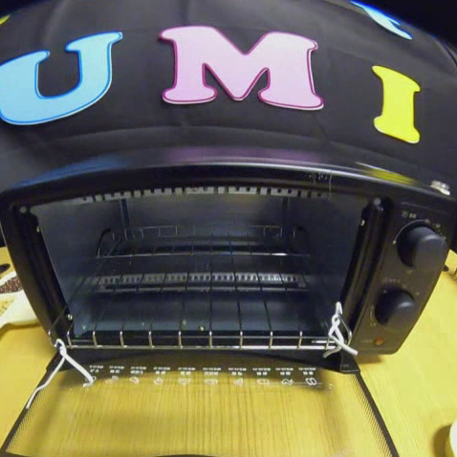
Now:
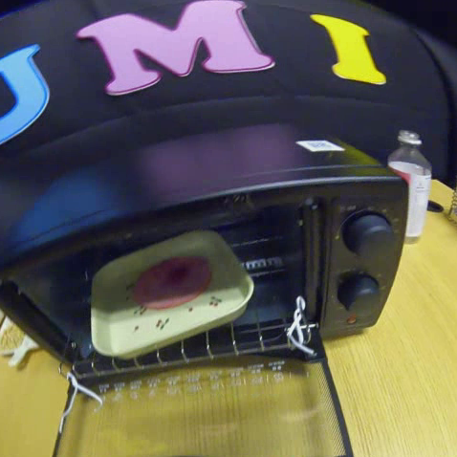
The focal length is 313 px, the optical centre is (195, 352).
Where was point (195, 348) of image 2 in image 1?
[224, 334]
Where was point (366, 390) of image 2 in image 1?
[386, 410]
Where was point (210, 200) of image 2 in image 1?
[301, 172]
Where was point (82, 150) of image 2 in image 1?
[117, 147]
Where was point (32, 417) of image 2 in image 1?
out of view
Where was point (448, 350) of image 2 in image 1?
out of view
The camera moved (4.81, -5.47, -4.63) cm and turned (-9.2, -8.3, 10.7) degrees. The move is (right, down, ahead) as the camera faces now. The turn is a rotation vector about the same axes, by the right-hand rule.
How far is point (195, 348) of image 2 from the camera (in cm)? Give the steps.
Match in image 1: (224, 334)
Lens distortion: small
With the camera's turn undone = (224, 334) rotated by (9.2, 8.3, -10.7) degrees = (263, 272)
Parallax in y = 272 - 348 = -76 px
Pixels from centre = 272 - 352 = -80 px
Depth = (focal length × move down - pixels from centre × move ahead) / parallax = (313 × (-5.47) - (-80) × (-4.63)) / (-76) = (-1712.11 - 370.4) / (-76) = -2082.51 / (-76) = 27.4 cm
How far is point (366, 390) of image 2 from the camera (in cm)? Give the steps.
Match in image 1: (386, 410)
Lens distortion: too large to triangulate
Depth ≈ 26.2 cm
